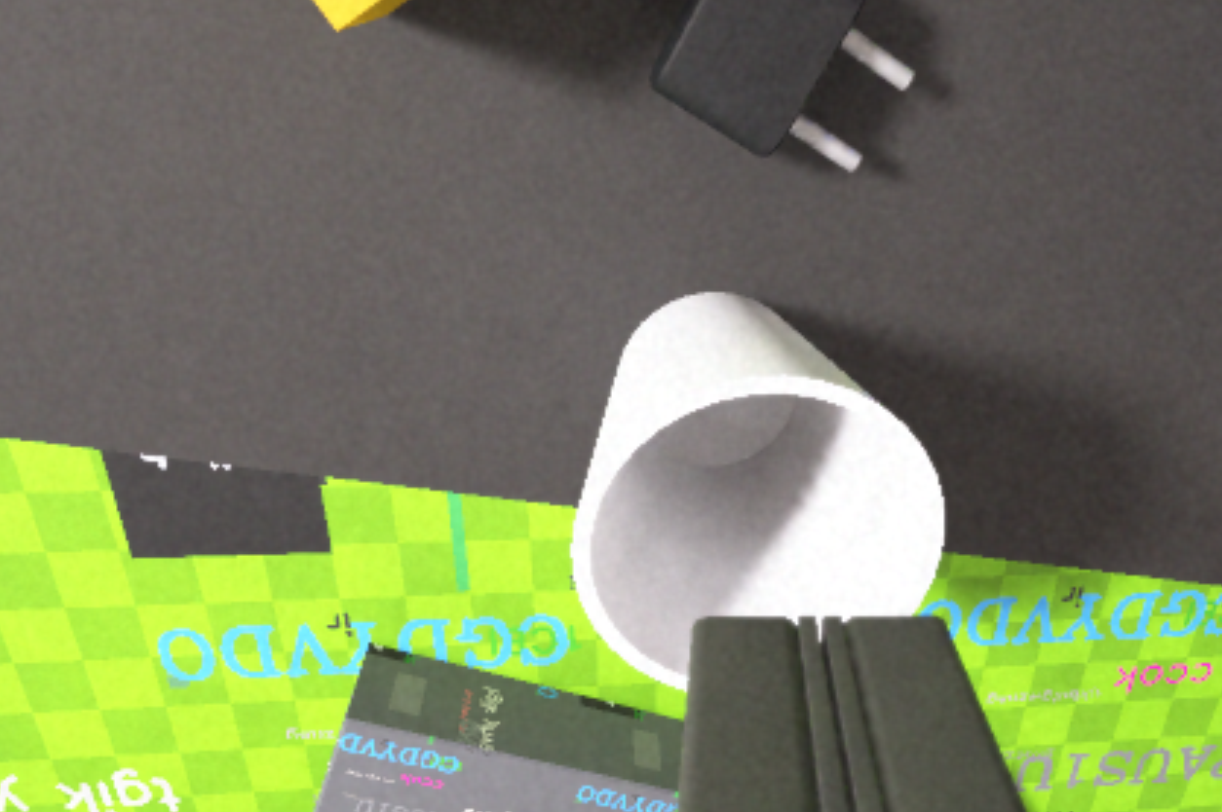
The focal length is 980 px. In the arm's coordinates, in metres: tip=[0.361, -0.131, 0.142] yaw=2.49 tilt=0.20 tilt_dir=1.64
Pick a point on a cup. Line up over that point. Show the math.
Cup: at (744, 489)
Spot straight below the gripper: (708, 335)
Error right in the picture ≈ 0.006 m
Error up in the picture ≈ -0.036 m
Picture right, in the arm's axes = (cos(yaw), sin(yaw)) = (cos(2.49), sin(2.49)) = (-0.795, 0.606)
Picture up, in the arm's axes = (-sin(yaw), cos(yaw)) = (-0.606, -0.795)
Move = error right * picture right + error up * picture up = 0.006 * (-0.795, 0.606) + (-0.036) * (-0.606, -0.795) = (0.017, 0.032) m
Goal = tip + move = (0.361, -0.131) + (0.017, 0.032) = (0.378, -0.099) m
Distance to move = sqrt(0.017^2 + 0.032^2) = 0.036 m
Lined up already (within 0.02 m)? 0.036 >= 0.02, so no
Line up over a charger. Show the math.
Charger: at (767, 39)
Spot straight below the gripper: (708, 335)
Error right in the picture ≈ 0.009 m
Error up in the picture ≈ 0.065 m
Picture right, in the arm's axes = (cos(yaw), sin(yaw)) = (cos(2.49), sin(2.49)) = (-0.795, 0.606)
Picture up, in the arm's axes = (-sin(yaw), cos(yaw)) = (-0.606, -0.795)
Move = error right * picture right + error up * picture up = 0.009 * (-0.795, 0.606) + 0.065 * (-0.606, -0.795) = (-0.047, -0.046) m
Goal = tip + move = (0.361, -0.131) + (-0.047, -0.046) = (0.314, -0.177) m
Distance to move = sqrt((-0.047)^2 + (-0.046)^2) = 0.066 m
Lined up already (within 0.02 m)? 0.066 >= 0.02, so no
